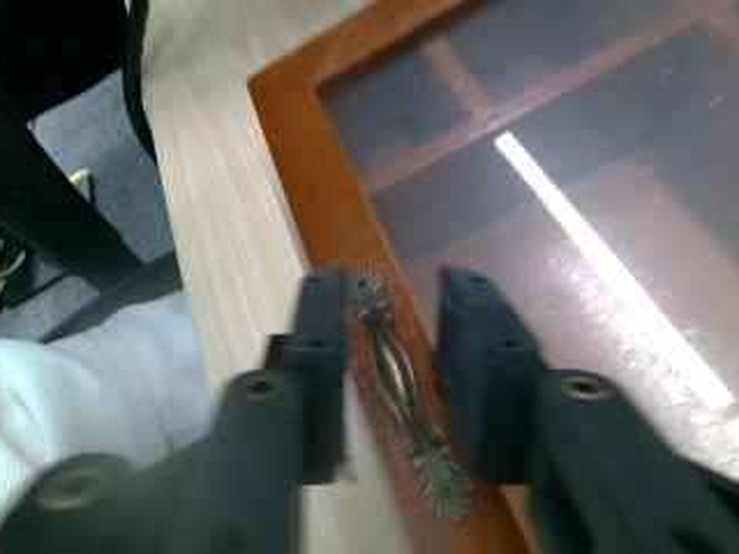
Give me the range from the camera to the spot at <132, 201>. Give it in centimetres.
140.4 cm.

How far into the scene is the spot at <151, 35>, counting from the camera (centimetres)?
33.6 cm.

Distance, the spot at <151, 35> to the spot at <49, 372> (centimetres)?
23.2 cm.

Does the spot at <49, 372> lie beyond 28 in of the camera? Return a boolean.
False

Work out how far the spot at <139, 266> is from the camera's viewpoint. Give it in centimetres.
52.2 cm.

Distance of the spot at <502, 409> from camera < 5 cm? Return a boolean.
False

